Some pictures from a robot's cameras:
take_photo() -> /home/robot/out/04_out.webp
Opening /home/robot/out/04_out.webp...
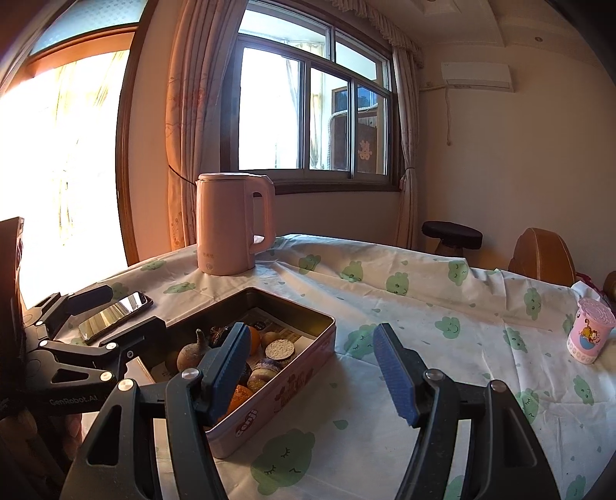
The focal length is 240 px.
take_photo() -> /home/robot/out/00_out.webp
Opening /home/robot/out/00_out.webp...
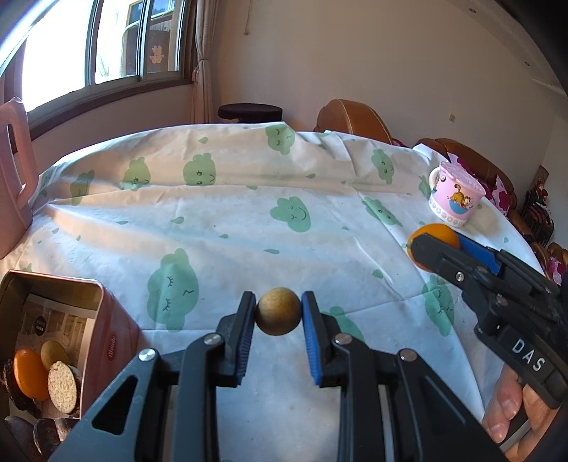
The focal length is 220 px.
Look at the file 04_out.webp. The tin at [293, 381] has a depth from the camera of 20.7 cm.
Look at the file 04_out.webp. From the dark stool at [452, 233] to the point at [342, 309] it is 180.5 cm.
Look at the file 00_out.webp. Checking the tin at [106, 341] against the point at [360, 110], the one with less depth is the tin at [106, 341].
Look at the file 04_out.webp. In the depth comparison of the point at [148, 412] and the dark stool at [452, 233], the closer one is the point at [148, 412].
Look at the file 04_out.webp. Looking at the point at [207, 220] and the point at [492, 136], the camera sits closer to the point at [207, 220].
